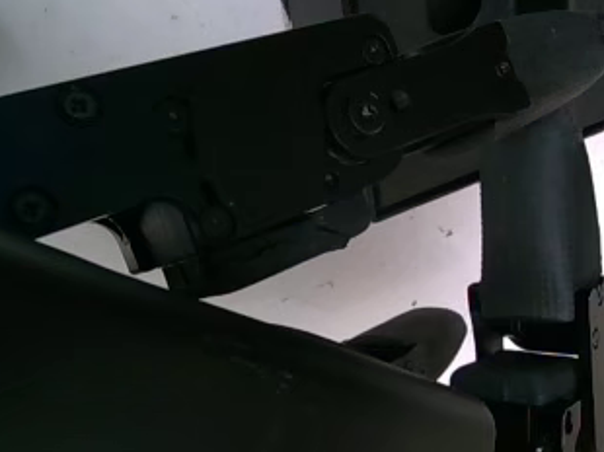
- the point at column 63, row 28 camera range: 0.186 m.
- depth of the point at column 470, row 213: 0.270 m.
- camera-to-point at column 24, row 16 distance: 0.182 m.
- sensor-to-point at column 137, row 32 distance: 0.193 m.
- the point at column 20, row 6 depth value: 0.181 m.
